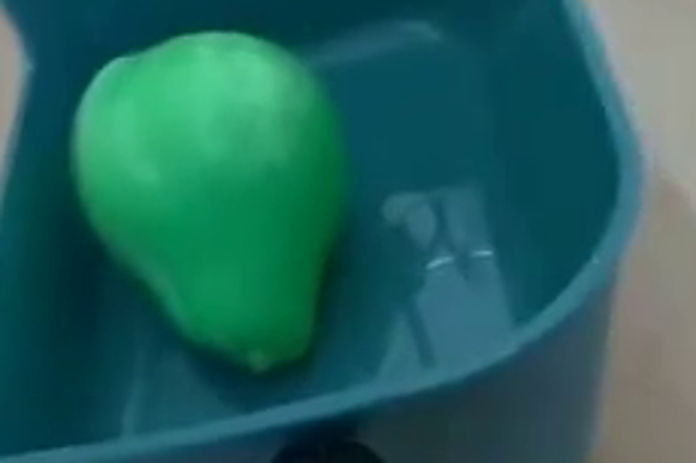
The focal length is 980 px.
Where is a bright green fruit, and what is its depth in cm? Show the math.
Location: (207, 149)
Edge pixels: (170, 320), (244, 39)
Size in pixels = √((244 − 170)² + (320 − 39)²) = 291 px
True size ≈ 5.2 cm
Distance = focal length × true size / size in pixels = 980 × 5.2 / 291 = 17.5 cm
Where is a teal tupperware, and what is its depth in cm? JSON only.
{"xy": [86, 370], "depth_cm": 18.8}
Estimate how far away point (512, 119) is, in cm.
19.1
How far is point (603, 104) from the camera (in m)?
0.12
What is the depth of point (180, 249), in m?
0.17
